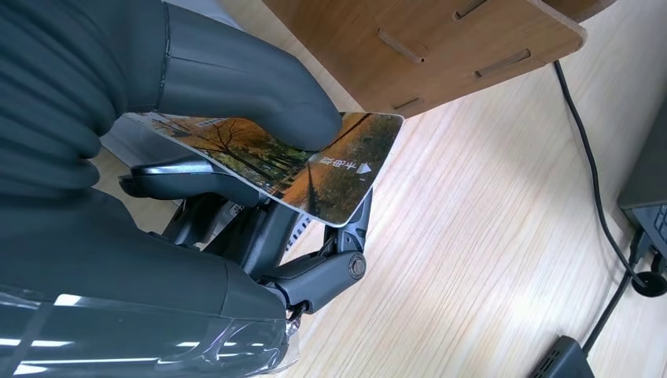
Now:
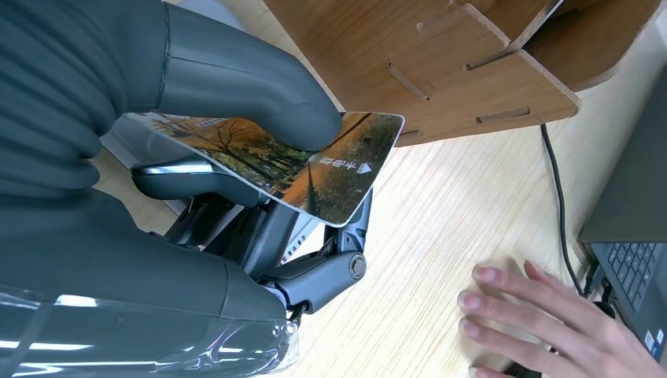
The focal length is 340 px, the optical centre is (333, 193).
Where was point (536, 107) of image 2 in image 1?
[536, 47]
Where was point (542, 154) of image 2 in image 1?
[566, 118]
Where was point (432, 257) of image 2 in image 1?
[453, 234]
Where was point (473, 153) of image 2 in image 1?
[487, 123]
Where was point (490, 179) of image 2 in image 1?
[509, 148]
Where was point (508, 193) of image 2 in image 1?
[531, 162]
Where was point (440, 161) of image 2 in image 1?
[452, 132]
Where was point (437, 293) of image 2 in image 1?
[462, 272]
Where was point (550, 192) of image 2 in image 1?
[579, 158]
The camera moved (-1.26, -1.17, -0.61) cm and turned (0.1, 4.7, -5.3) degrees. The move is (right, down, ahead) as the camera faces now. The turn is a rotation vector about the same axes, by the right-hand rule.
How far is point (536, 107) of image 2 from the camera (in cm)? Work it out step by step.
In image 1: (536, 47)
Lens distortion: small
With the camera's turn undone = (536, 47) rotated by (-0.1, -4.7, 5.3) degrees = (512, 71)
Shift in y = 71 - 107 = -36 px
Pixels from centre = 71 - 193 = -122 px
Depth = (focal length · move down - pixels from centre · move ahead) / shift = (340 · (-1.17) - (-122) · (-0.61)) / (-36) = (-397.8 - 74.42) / (-36) = -472.22 / (-36) = 13.1 cm
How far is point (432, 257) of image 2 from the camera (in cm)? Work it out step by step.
In image 1: (453, 234)
Lens distortion: small
With the camera's turn undone = (453, 234) rotated by (-0.1, -4.7, 5.3) degrees = (418, 243)
Shift in x = 418 - 432 = -14 px
Pixels from centre = 418 - 333 = 85 px
Depth = (focal length · move right - pixels from centre · move ahead) / shift = (340 · (-1.26) - 85 · (-0.61)) / (-14) = (-428.4 - (-51.85)) / (-14) = -376.55 / (-14) = 26.9 cm
